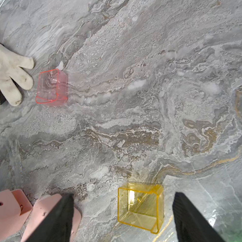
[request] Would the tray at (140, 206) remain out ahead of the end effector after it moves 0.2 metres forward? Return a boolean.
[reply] False
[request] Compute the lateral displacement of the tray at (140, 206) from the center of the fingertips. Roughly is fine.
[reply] Right 2 centimetres
